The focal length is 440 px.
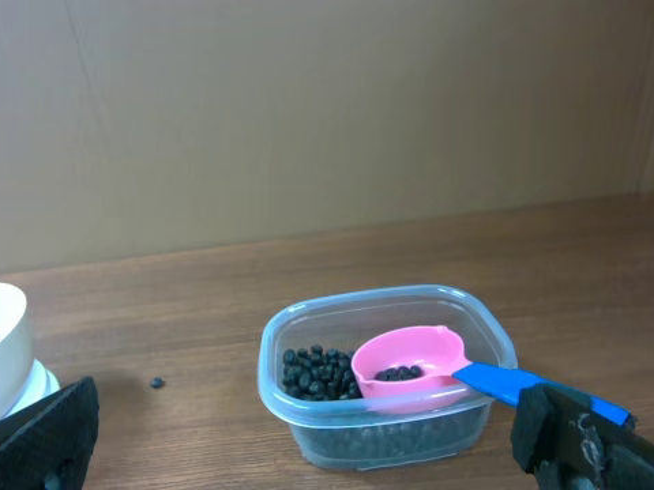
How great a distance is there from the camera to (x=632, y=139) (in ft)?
2.04

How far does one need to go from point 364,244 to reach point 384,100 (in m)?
0.19

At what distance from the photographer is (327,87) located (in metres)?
0.56

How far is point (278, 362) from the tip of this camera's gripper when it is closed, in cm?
21.5

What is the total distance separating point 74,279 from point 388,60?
50.1 centimetres

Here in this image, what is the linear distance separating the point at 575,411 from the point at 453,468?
23.4 cm

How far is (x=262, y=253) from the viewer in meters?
0.59

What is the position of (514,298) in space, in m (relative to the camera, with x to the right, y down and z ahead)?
(0.186, 0.054, 0.445)

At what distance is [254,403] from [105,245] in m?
0.40

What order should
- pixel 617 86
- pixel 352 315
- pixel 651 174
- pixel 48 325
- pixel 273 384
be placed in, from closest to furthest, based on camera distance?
pixel 273 384 → pixel 352 315 → pixel 48 325 → pixel 617 86 → pixel 651 174

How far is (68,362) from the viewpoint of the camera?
41.9cm

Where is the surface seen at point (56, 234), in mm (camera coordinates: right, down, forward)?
(-382, -14, 609)

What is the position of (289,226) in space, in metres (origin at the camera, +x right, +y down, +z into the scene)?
(-0.054, -0.026, 0.634)

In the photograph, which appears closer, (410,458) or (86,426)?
(86,426)

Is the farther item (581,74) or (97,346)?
(581,74)

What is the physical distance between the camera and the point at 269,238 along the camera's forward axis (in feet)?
2.09

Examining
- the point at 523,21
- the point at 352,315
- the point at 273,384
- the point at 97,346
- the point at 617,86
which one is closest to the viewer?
the point at 273,384

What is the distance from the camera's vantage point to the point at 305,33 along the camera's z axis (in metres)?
0.53

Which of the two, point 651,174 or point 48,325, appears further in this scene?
point 651,174

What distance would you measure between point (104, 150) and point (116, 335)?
255 millimetres

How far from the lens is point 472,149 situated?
606mm

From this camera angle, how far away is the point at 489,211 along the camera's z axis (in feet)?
2.11

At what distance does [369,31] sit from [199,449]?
481 millimetres

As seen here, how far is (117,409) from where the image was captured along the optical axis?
1.169ft

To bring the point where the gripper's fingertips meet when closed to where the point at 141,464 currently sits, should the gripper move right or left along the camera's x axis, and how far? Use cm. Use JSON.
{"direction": "left", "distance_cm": 12.8}

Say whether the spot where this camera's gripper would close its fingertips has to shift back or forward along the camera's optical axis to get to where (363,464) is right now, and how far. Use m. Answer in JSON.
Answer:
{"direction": "forward", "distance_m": 0.185}

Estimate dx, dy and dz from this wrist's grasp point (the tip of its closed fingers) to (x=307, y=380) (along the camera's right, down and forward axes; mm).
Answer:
(-11, 59, 210)
